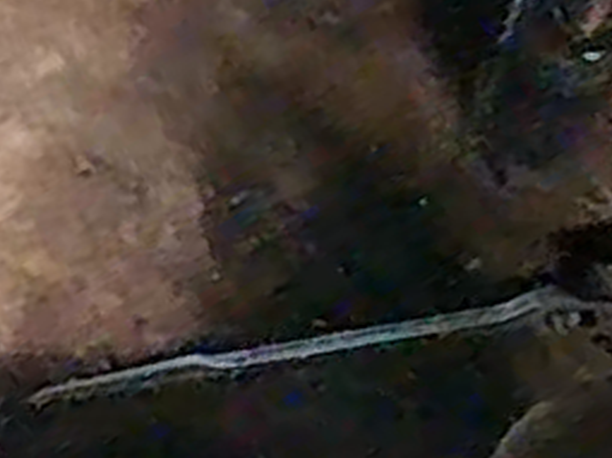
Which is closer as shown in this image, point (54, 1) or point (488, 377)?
point (488, 377)

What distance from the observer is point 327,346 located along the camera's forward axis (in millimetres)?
802

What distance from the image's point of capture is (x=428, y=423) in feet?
2.572

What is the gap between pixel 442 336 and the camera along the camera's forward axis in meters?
0.785

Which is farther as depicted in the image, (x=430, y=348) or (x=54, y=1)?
(x=54, y=1)

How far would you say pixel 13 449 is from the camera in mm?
806

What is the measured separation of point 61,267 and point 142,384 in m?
0.089

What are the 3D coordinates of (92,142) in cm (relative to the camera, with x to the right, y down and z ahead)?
(-13.1, -5.3, 85.1)

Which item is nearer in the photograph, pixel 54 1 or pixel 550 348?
pixel 550 348

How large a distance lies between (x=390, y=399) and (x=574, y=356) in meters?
0.106

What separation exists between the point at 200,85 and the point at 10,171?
129 mm

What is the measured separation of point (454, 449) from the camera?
77.9 cm

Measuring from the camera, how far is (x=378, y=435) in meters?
0.792

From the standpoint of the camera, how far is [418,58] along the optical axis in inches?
31.56

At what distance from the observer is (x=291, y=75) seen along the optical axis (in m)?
0.863

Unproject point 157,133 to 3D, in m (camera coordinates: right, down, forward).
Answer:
(-0.092, -0.059, 0.855)

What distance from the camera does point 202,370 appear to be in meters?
0.809

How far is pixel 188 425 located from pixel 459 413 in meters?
0.157

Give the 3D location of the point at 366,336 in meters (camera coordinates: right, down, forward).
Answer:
(0.034, 0.061, 0.797)

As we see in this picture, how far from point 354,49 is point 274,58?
2.14 inches

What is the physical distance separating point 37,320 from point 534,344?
11.43 inches
